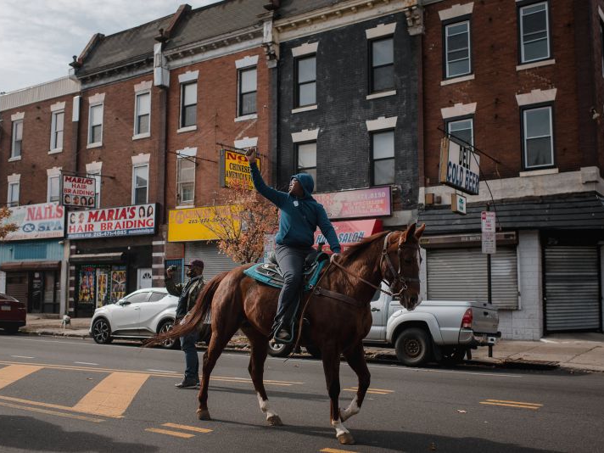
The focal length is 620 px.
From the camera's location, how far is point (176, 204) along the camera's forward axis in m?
26.8

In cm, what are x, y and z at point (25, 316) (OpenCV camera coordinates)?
(-1007, 329, 2285)

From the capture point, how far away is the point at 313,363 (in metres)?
13.6

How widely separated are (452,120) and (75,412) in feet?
53.5

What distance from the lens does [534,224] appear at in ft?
59.2

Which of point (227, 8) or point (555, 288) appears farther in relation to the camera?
point (227, 8)

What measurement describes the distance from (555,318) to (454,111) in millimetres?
7319

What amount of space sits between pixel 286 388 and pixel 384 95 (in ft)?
47.8

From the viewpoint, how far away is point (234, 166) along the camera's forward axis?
2247cm

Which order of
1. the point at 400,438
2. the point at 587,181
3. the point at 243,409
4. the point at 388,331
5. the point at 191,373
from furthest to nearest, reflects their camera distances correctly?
the point at 587,181
the point at 388,331
the point at 191,373
the point at 243,409
the point at 400,438

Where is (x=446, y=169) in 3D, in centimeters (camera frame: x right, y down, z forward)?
(402, -159, 1716)

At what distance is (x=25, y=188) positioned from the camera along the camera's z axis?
1286 inches

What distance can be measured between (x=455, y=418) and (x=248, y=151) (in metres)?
3.85

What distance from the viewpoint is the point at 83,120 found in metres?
30.7

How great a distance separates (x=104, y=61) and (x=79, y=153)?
4.73 m

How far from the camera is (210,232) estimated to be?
24.7 m

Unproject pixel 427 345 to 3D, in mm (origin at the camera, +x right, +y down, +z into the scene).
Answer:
(2666, 2522, 13090)

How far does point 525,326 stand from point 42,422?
587 inches

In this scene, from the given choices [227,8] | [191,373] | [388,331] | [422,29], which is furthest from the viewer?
[227,8]

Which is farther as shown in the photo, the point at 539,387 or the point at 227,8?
the point at 227,8

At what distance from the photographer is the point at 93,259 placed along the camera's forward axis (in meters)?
28.7

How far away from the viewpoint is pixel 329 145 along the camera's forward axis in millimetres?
22982
